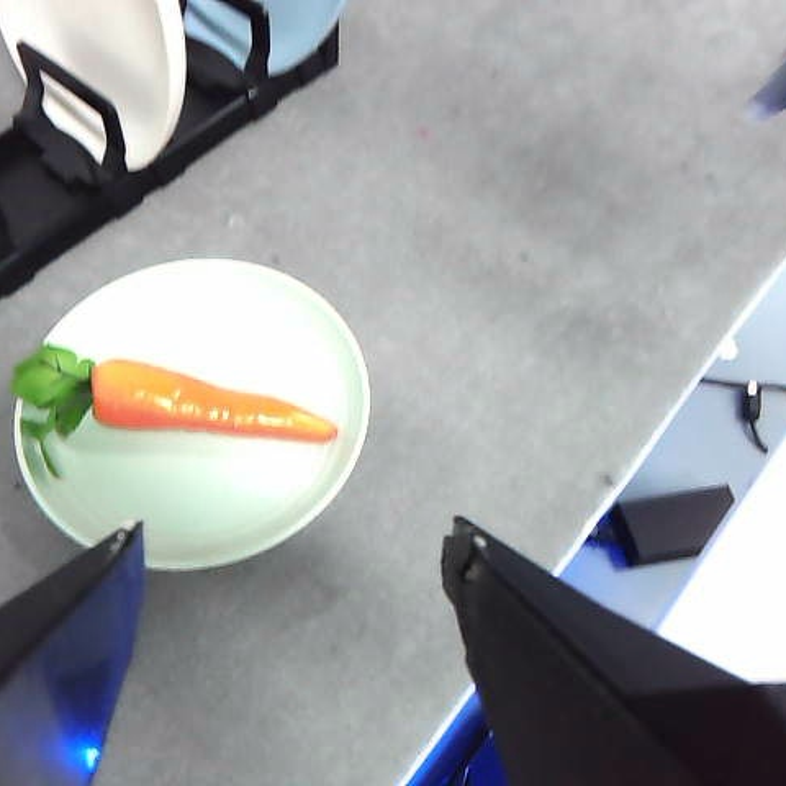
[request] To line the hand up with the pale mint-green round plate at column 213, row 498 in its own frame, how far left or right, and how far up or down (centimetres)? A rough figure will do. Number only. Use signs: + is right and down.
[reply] -5, 13
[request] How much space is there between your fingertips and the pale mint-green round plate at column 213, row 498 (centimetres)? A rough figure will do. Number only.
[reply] 30
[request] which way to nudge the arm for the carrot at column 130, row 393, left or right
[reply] left
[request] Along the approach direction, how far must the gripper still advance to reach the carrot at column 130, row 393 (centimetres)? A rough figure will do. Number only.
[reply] 30
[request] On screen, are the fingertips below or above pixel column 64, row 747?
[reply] above
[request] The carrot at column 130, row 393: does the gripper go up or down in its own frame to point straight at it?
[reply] down
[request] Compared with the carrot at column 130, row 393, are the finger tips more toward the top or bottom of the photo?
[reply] bottom
